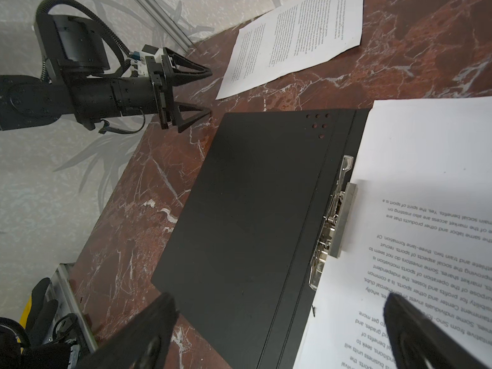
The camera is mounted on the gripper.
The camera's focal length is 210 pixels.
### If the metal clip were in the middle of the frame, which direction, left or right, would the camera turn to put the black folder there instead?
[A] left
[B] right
[A]

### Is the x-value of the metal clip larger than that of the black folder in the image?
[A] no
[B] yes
[B]

